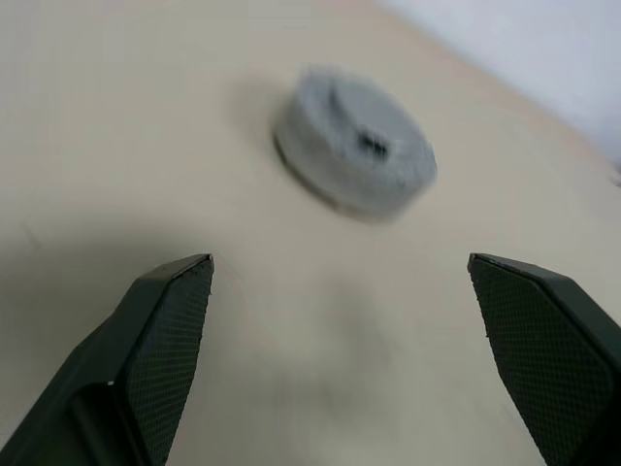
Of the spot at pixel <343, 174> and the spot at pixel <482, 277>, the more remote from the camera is the spot at pixel <343, 174>.
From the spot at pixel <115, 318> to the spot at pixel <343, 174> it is 5.0 in.
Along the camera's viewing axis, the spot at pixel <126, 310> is 2.6 in out.
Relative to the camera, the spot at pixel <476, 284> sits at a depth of 3.9 in.
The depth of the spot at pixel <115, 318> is 2.5 in.
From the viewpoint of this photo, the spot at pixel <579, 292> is 2.8 in away.
